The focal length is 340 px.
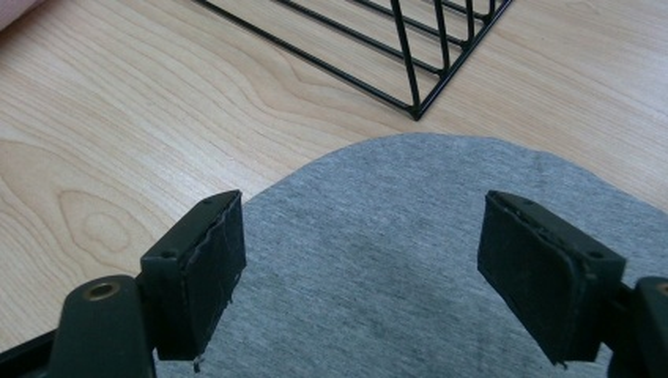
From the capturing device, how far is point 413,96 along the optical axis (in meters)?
0.168

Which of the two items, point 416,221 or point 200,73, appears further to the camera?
point 200,73

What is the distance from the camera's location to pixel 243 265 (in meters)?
0.096

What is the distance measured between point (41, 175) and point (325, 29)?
168 millimetres

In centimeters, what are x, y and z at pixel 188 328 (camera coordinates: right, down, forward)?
(-2.8, 2.7, 6.5)

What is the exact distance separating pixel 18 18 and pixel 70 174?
0.133m

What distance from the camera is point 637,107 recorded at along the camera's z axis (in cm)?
18.3

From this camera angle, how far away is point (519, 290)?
78 millimetres

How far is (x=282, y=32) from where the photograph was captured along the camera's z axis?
0.209 metres

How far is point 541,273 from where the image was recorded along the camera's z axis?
7.1 centimetres

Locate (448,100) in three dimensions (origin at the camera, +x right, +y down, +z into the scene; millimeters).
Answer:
(62, -48, 184)

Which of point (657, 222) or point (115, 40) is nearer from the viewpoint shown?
point (657, 222)

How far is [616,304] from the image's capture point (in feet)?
0.199

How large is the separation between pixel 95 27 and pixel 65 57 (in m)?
0.028

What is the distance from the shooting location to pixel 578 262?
0.063 m

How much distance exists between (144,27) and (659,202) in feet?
0.952

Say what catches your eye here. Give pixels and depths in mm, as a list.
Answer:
- grey cloth (378, 260): 136 mm

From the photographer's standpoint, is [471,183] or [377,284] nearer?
[377,284]
